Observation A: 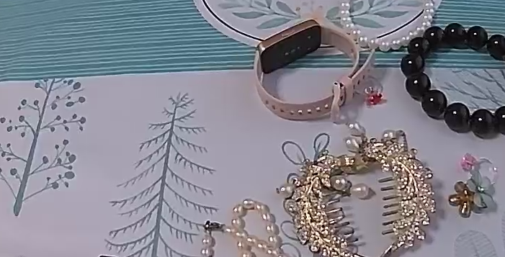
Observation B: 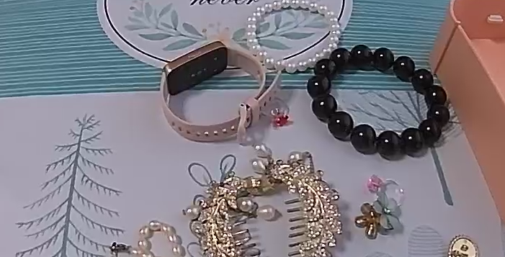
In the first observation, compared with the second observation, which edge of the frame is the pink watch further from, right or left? left
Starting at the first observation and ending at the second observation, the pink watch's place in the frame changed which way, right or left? left
